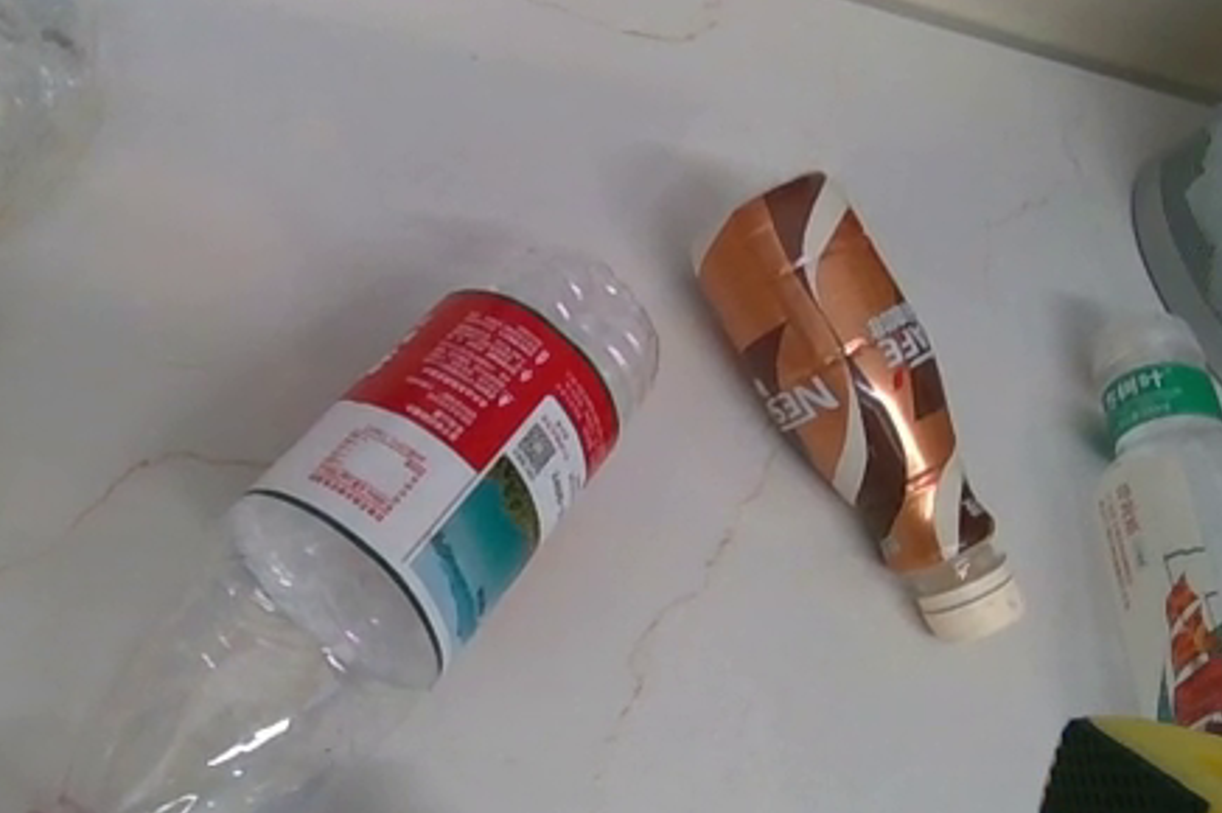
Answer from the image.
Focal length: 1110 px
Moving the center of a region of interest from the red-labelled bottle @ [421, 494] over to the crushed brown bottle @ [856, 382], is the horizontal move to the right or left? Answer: right
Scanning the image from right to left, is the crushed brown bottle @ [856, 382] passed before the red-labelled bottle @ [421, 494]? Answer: yes
